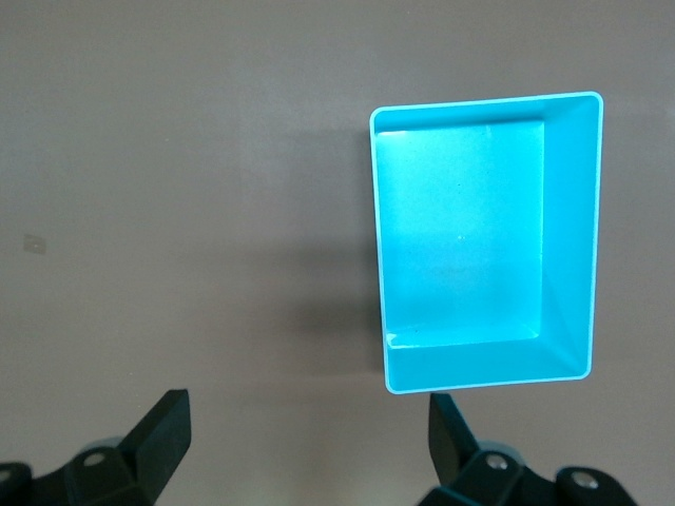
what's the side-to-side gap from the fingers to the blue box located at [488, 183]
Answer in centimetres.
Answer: Right 20.8 cm.
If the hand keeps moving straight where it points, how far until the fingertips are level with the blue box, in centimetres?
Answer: Roughly 37.9 cm.
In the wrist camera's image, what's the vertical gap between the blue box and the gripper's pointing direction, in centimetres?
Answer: Up 10.9 cm.
